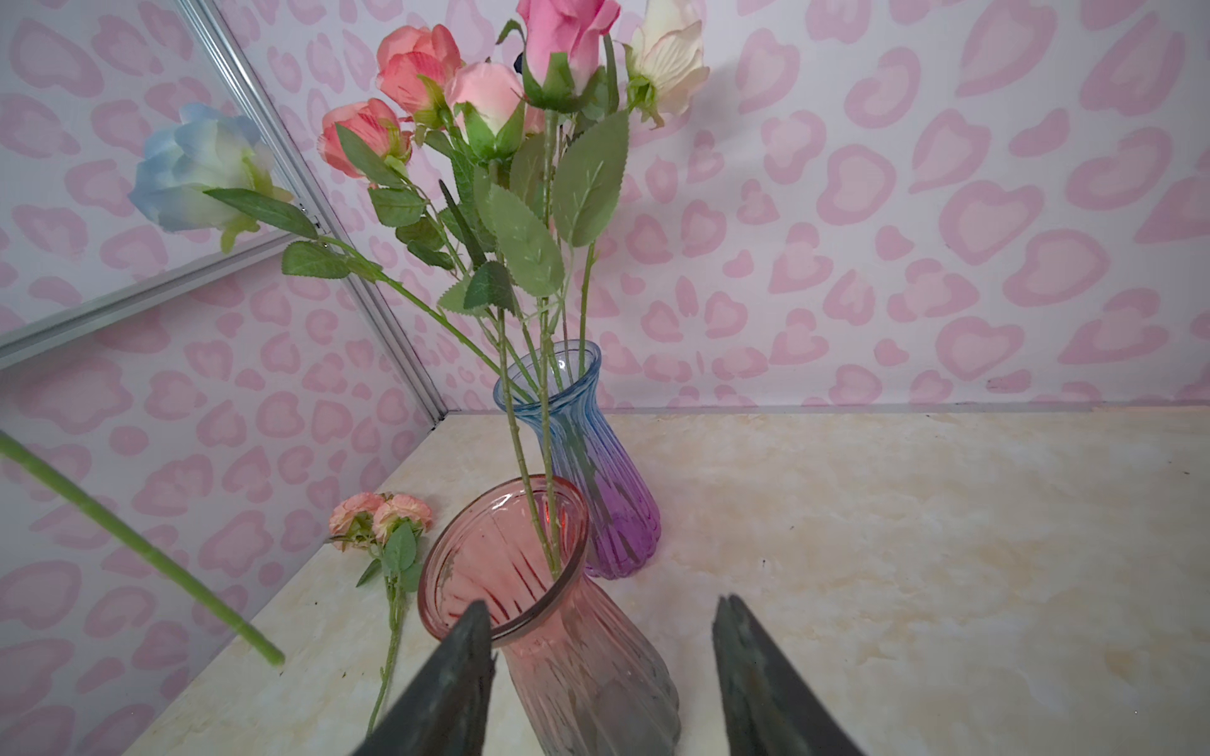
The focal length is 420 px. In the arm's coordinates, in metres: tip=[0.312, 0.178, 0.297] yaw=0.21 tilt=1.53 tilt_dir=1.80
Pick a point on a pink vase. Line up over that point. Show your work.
Pink vase: at (594, 686)
Going straight down, the gripper lands: below the picture
Error right in the picture ≈ -0.060 m
Error up in the picture ≈ 0.078 m
Picture right, in the arm's axes = (cos(yaw), sin(yaw)) = (cos(0.21), sin(0.21)) = (0.978, 0.208)
Picture up, in the arm's axes = (-sin(yaw), cos(yaw)) = (-0.208, 0.978)
Move = error right × picture right + error up × picture up = -0.060 × (0.978, 0.208) + 0.078 × (-0.208, 0.978) = (-0.075, 0.064) m
Goal = tip + move = (0.312, 0.178) + (-0.075, 0.064) = (0.237, 0.242) m
Length of the move = √((-0.075)² + 0.064²) = 0.099 m
Lined up before the move (within 0.02 m)? 0.099 ≥ 0.02, so no
